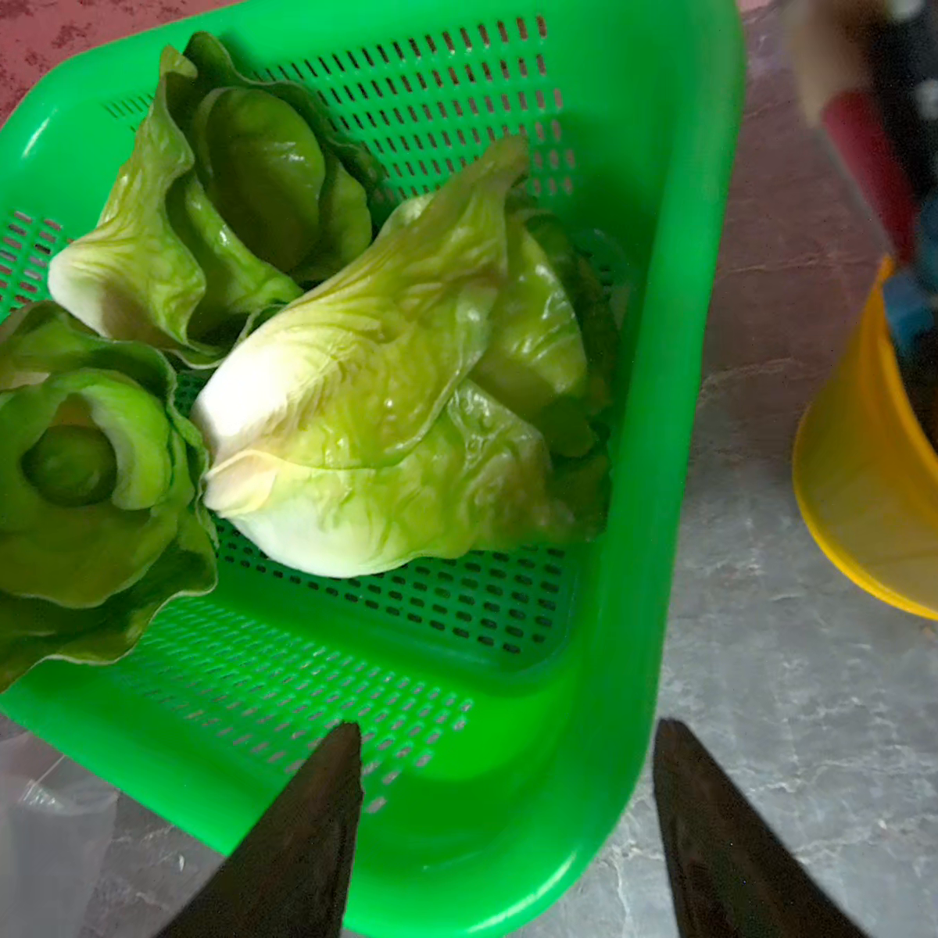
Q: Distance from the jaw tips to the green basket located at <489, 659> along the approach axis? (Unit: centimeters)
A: Roughly 9.7 centimeters.
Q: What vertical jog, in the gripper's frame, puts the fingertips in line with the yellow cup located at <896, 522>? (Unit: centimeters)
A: Up by 2.7 centimeters.
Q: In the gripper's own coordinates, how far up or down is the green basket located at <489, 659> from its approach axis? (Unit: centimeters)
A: Down by 7.8 centimeters.
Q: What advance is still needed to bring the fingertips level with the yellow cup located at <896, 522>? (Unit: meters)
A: Roughly 0.033 meters.
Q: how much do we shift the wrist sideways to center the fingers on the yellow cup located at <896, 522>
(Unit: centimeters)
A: Right by 8.4 centimeters.
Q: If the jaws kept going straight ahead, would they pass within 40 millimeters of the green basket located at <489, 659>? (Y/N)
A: N.
